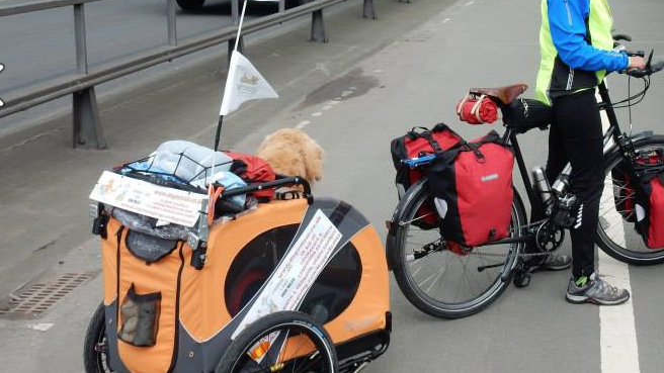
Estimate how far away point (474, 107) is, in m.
4.254
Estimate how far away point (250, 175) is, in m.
3.422
